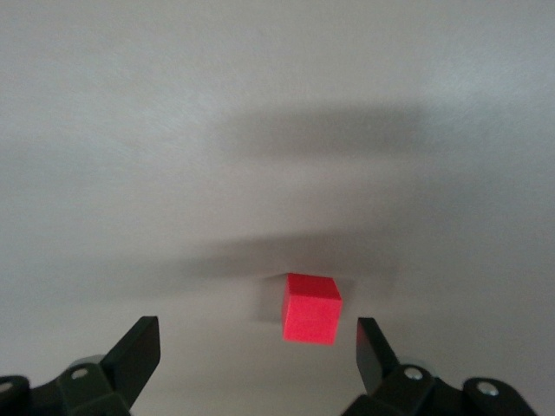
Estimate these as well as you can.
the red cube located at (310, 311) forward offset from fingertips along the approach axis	0.050 meters
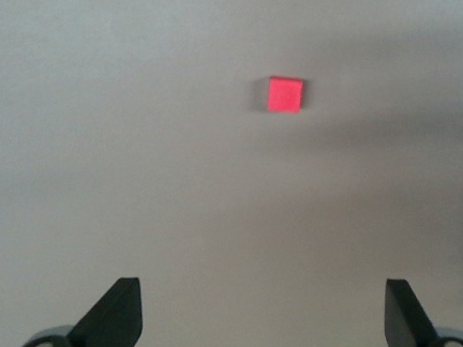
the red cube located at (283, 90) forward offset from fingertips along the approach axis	0.300 meters
